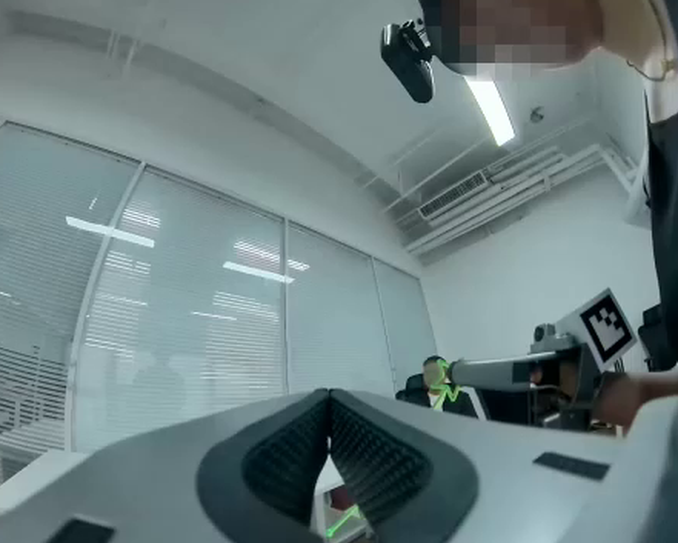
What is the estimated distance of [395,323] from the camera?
92.84 inches

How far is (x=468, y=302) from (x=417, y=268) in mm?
848

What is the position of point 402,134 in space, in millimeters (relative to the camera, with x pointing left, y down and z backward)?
(-689, -1468, -2254)

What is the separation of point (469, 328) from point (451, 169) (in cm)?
204.8

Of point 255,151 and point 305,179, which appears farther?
point 305,179

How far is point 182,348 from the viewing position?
0.956 metres

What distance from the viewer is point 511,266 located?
8.538 ft

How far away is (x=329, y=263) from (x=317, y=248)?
0.168 meters

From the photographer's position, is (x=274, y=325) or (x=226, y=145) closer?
(x=274, y=325)

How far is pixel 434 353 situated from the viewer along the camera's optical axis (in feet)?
9.061

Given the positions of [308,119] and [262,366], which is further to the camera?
[308,119]

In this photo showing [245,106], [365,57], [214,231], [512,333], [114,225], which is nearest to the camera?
[114,225]

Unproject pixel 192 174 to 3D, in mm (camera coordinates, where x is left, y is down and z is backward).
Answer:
(957, -646, -1301)

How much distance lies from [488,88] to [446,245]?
7.311 ft

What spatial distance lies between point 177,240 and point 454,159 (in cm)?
283.2

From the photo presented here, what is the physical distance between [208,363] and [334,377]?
0.861 m

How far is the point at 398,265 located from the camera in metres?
2.900

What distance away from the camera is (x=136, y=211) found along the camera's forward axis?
0.984 m

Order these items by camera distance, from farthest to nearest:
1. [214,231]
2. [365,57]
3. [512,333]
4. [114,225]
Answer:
[512,333] > [365,57] > [214,231] > [114,225]

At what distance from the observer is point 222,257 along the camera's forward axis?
1293 mm

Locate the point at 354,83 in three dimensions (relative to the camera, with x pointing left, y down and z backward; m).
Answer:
(-0.154, -1.649, -1.715)

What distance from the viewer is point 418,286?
10.292 feet

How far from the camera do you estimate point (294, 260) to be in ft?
5.553
